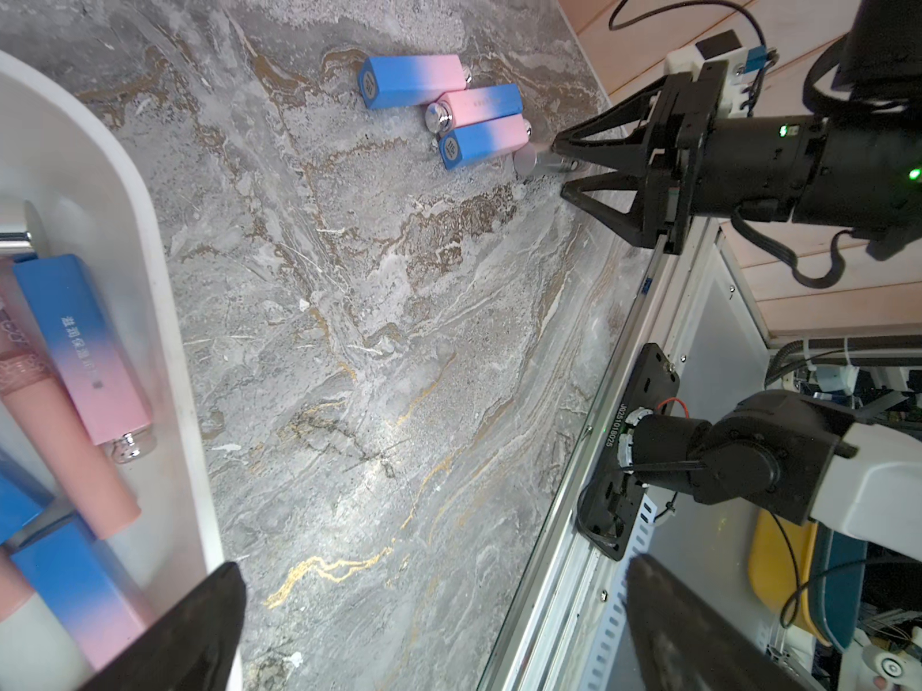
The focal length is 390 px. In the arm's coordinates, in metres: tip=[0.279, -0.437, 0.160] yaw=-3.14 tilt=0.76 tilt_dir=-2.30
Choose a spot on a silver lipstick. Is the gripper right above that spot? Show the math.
Silver lipstick: pixel (536, 162)
Spot straight below the gripper: (298, 467)
Error right in the image ≈ 0.172 m
Error up in the image ≈ 0.207 m
Image right, in the arm's axes = (cos(yaw), sin(yaw)) = (cos(-3.14), sin(-3.14)) = (-1.000, -0.002)
Image up, in the arm's axes = (-sin(yaw), cos(yaw)) = (0.002, -1.000)
Move = error right × image right + error up × image up = 0.172 × (-1.000, -0.002) + 0.207 × (0.002, -1.000) = (-0.172, -0.207) m
New position = tip + move = (0.279, -0.437) + (-0.172, -0.207) = (0.107, -0.644) m
Distance to move = √((-0.172)² + (-0.207)²) = 0.269 m
Lined up (within 0.02 m)? 0.269 ≥ 0.02, so no
